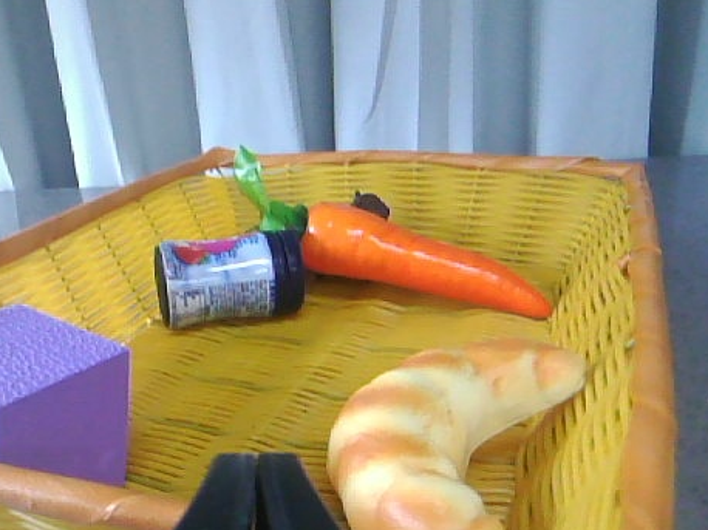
The true length of the small can at pixel column 248, row 275, not its pixel size, is 3.1 inches.
